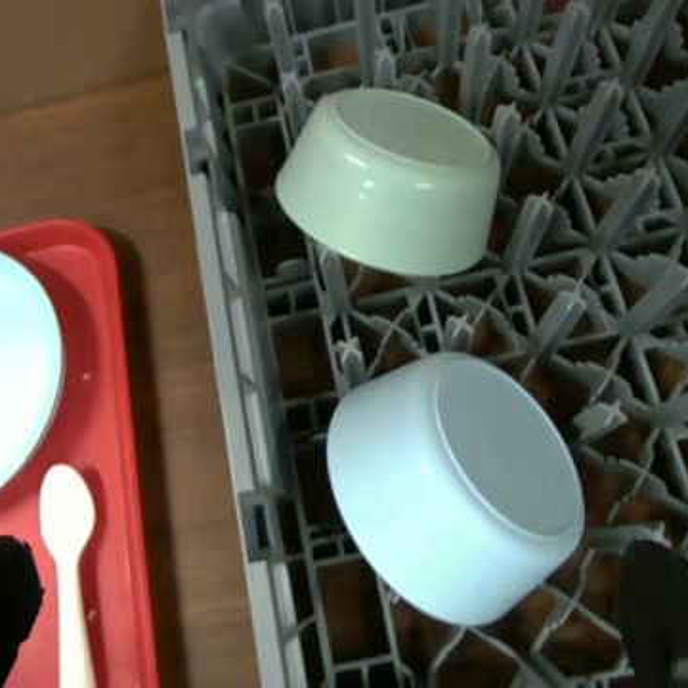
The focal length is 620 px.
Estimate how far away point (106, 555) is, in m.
0.362
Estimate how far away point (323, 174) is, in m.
0.292
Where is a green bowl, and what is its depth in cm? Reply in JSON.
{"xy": [390, 184], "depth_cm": 28.0}
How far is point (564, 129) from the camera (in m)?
0.399
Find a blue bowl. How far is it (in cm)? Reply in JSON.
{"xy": [453, 488], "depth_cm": 22.6}
